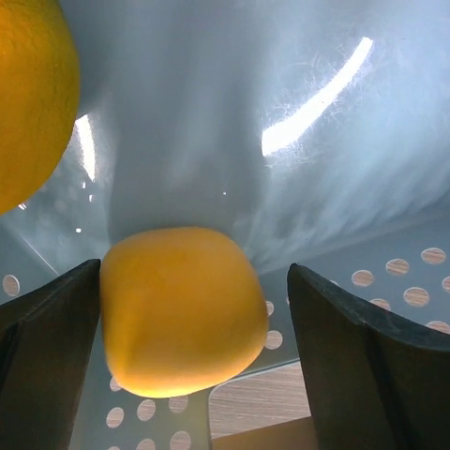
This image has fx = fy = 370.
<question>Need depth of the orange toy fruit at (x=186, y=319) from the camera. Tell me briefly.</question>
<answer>The orange toy fruit at (x=186, y=319) has a depth from the camera of 11.8 centimetres.</answer>
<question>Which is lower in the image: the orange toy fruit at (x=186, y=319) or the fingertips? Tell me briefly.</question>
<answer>The orange toy fruit at (x=186, y=319) is lower in the image.</answer>
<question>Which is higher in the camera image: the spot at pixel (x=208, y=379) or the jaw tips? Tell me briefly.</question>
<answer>The jaw tips are higher in the camera image.</answer>
